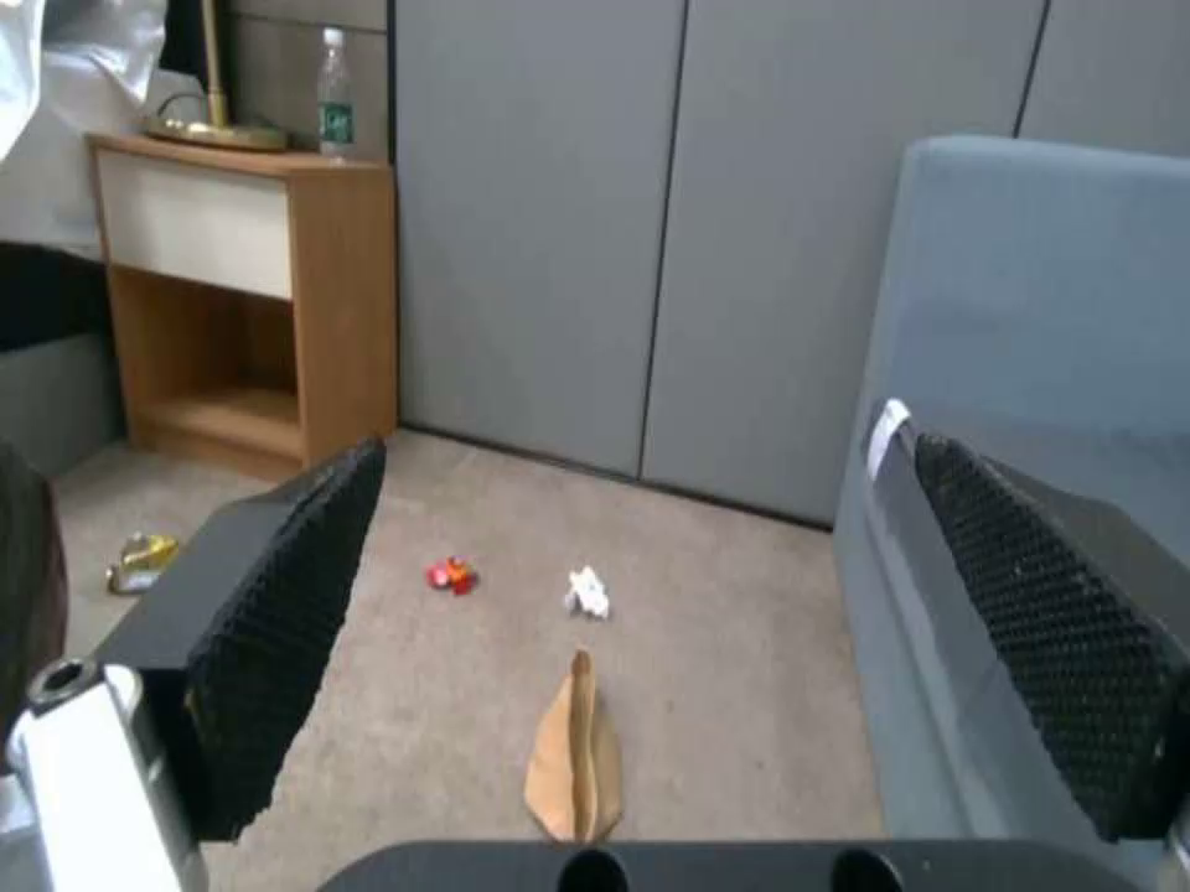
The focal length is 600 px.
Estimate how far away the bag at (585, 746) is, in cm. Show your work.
Actual size ≈ 9.6 cm
Edge pixels: (534, 746), (619, 746)
Size in the image = 619 − 534 = 85 px
Depth = focal length × actual size / size in the image = 600 × 9.6 / 85 = 67.8 cm
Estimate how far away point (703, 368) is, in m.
1.175
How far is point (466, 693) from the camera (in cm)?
74.6
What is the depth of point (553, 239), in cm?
117.8
